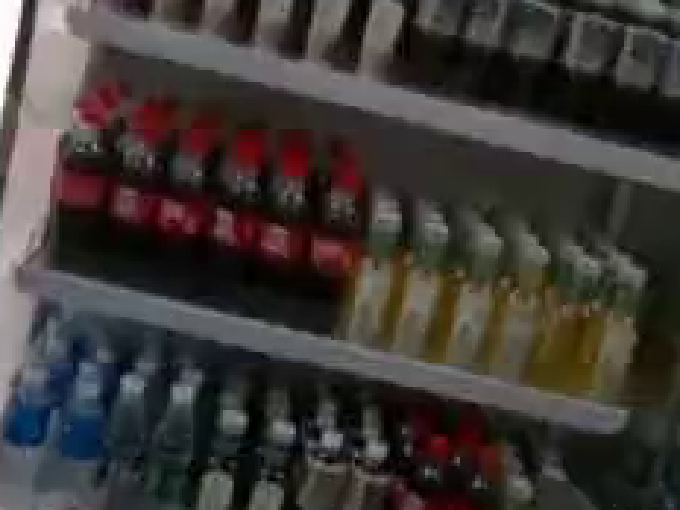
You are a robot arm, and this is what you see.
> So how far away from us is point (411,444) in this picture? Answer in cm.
About 143.2 cm
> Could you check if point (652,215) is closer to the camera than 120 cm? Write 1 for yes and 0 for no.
0
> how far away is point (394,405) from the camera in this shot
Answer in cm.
About 154.3 cm
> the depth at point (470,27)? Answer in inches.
About 52.2 in
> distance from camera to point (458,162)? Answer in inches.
About 64.9 in
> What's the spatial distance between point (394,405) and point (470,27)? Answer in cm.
About 59.6 cm
